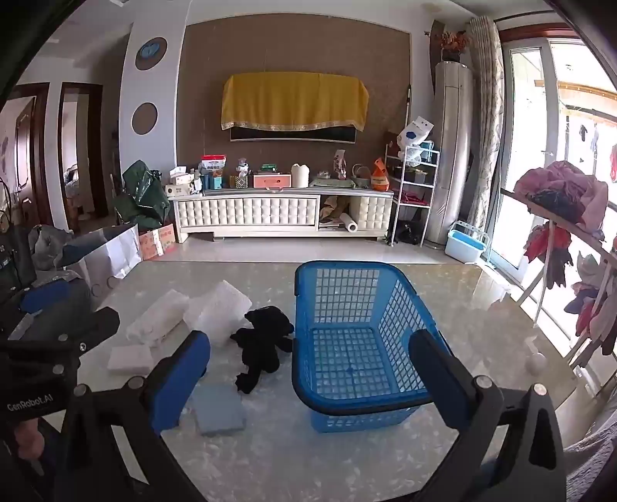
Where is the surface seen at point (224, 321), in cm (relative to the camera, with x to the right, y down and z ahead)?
(-16.1, 10.8, 41.5)

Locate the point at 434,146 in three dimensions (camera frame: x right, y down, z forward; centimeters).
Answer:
(101.9, -95.9, 158.6)

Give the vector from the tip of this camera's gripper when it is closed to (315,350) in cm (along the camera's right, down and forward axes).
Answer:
(0.7, 11.5, 26.6)

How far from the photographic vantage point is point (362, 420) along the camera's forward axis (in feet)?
0.77

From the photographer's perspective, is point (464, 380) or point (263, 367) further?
point (263, 367)

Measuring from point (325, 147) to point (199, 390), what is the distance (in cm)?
187.1

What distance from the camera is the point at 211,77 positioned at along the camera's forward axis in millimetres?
1368

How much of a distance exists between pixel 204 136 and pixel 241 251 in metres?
1.03

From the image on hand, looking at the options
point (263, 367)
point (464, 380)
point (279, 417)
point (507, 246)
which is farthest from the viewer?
point (507, 246)

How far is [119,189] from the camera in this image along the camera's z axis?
60.88 inches

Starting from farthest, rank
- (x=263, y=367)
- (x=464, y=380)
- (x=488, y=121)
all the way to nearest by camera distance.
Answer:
(x=488, y=121)
(x=263, y=367)
(x=464, y=380)

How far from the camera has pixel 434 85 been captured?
1.48 m

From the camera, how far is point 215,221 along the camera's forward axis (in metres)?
1.67

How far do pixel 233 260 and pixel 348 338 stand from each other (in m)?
1.25

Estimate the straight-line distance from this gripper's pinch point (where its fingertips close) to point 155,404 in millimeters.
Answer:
91

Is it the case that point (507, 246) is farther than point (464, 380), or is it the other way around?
point (507, 246)

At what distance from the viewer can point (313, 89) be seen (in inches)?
58.60

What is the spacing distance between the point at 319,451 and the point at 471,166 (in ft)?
7.38

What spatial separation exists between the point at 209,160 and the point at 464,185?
2.05 metres

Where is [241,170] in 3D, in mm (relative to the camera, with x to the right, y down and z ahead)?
(-486, -647, 1533)

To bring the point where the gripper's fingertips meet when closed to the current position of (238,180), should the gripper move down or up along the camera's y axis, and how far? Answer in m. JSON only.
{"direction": "up", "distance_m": 0.611}

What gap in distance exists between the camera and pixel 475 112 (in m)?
1.33

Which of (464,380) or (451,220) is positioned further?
(451,220)

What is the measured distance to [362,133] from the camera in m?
1.73

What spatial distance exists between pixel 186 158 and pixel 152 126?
1.577ft

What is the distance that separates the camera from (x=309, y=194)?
165.9 cm

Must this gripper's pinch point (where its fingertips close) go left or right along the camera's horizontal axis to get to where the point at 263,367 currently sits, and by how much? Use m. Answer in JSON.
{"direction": "left", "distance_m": 0.074}
